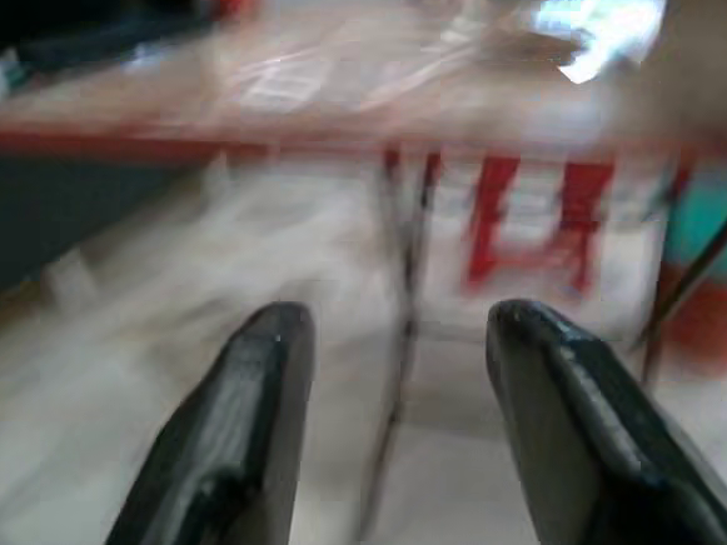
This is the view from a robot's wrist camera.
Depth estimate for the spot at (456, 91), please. I'd say 13.6 inches.
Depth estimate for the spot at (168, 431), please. I'd say 2.5 inches.
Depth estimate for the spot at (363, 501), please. I'd say 33.0 inches.
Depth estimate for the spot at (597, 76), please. I'd say 13.8 inches.
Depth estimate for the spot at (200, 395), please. I'd say 2.6 inches.
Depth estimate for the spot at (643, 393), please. I'd say 2.5 inches.
